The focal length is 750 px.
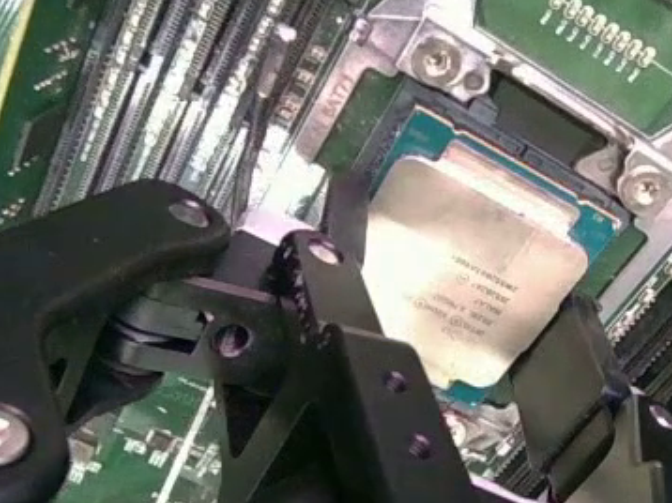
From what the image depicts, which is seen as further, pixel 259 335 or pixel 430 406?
pixel 259 335

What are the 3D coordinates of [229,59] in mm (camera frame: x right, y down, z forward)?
(-19, -35, 142)

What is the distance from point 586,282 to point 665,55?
48mm

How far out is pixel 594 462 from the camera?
0.115 metres

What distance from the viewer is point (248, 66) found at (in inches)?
5.58

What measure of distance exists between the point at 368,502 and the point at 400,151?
0.264 feet

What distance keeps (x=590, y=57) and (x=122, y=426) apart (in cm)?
13.8

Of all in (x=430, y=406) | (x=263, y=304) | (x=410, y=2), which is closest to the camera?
(x=430, y=406)

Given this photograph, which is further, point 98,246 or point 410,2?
point 410,2

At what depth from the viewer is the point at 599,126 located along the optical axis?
5.28 inches

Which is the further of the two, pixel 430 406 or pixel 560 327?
pixel 560 327

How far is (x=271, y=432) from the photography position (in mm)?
97

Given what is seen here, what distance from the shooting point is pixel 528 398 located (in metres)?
0.144

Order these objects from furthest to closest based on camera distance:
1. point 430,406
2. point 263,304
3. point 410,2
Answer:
point 410,2, point 263,304, point 430,406

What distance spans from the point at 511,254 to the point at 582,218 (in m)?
0.016

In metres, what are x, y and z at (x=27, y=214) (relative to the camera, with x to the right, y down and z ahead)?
(-0.061, -0.007, 0.154)

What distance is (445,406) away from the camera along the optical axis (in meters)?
0.166

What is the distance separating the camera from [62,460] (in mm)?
64

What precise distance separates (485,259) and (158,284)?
6.6cm

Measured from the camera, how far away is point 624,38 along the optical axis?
0.434ft

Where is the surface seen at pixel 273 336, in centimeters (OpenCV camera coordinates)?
(-0.9, 1.2, 10.7)

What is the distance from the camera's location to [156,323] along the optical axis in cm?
10.3

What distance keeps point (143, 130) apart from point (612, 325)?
0.106 meters
